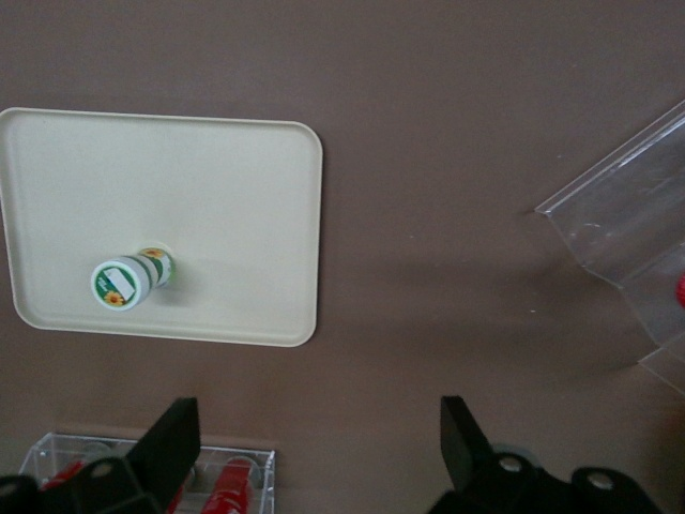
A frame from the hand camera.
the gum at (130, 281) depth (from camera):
16.8in.
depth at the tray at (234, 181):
19.0in.
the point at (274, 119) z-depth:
18.4in.
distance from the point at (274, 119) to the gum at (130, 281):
9.2in.
